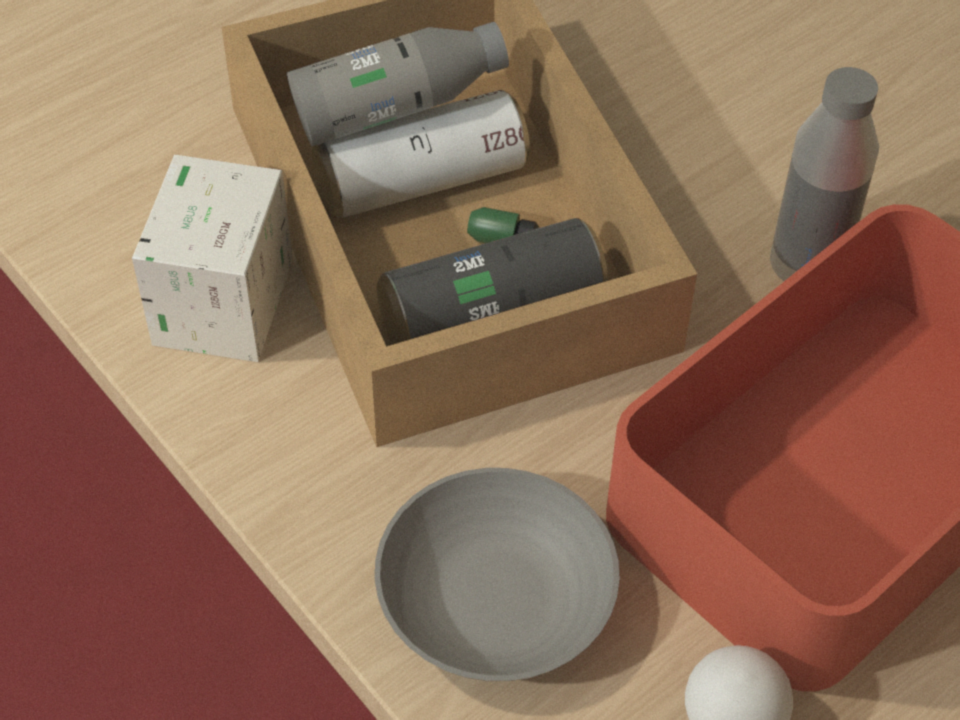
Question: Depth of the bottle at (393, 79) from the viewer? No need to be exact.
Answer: roughly 1.07 m

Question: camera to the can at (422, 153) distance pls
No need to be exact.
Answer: roughly 1.10 m

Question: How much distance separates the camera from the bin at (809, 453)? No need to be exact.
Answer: roughly 1.02 m

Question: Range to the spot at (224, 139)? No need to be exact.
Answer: roughly 1.17 m

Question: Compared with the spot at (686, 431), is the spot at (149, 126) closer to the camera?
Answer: no

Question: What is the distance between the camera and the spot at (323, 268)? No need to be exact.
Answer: roughly 1.02 m

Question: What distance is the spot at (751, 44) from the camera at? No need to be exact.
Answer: roughly 1.23 m

